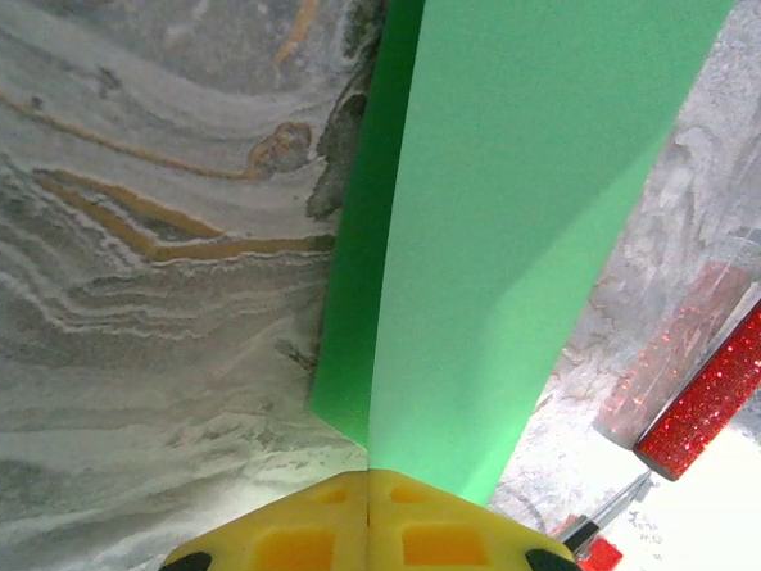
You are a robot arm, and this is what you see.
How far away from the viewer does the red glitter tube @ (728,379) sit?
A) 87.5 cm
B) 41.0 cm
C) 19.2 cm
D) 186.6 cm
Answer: B
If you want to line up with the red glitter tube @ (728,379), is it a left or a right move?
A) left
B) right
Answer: B
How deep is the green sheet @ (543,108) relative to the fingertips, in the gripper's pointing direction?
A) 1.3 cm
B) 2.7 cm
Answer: B
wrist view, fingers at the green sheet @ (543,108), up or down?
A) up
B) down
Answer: A
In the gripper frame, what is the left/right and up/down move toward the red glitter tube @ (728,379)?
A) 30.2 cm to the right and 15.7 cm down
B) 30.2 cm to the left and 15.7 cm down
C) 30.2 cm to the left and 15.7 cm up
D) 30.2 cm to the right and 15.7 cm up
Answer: A
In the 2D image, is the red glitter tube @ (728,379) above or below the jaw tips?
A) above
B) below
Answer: A
